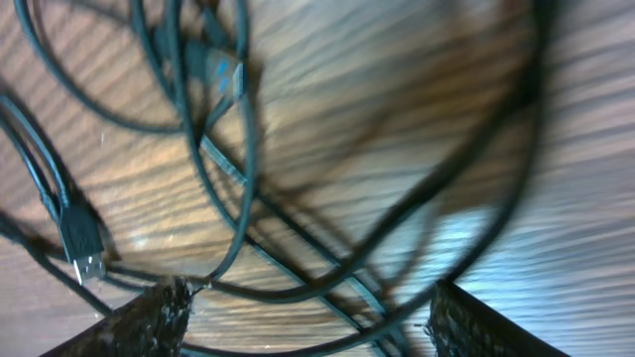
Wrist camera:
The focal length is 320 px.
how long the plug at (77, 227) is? 0.042 meters
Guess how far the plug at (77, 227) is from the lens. 0.166 meters
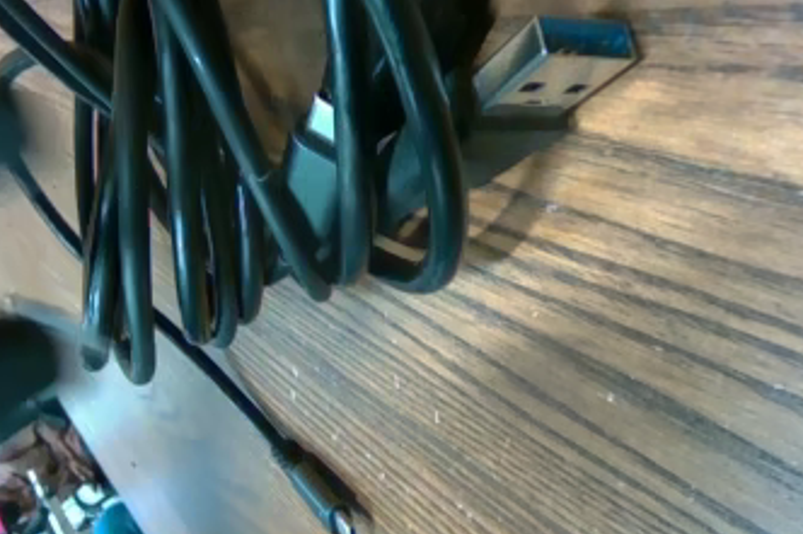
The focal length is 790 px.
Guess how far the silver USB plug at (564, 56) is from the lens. 0.078 meters
